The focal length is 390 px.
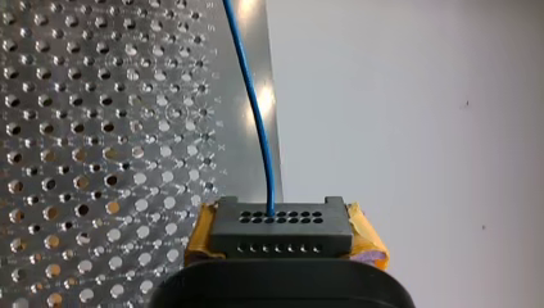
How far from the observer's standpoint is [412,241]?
115.8cm

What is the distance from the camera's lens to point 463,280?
1.206 metres

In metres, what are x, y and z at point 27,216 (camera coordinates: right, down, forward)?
(-0.167, 0.035, 0.264)

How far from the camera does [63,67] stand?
281mm

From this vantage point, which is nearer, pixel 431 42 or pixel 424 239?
pixel 424 239

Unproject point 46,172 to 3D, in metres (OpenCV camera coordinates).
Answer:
(-0.158, 0.005, 0.270)

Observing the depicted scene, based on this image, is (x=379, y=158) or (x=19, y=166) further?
(x=379, y=158)

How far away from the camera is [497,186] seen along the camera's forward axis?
1.276 m

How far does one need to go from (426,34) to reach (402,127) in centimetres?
33.7

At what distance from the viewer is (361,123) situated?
3.751 feet

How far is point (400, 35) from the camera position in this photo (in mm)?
1232

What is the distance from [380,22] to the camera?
1211mm

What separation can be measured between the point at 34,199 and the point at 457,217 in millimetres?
1208

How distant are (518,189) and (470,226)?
24.8 centimetres

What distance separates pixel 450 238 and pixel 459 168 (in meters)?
0.221

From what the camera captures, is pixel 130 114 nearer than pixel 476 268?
Yes

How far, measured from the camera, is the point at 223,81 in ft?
1.039

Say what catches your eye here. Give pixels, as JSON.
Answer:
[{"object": "black connector", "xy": [280, 226]}, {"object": "blue cable", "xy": [255, 109]}]
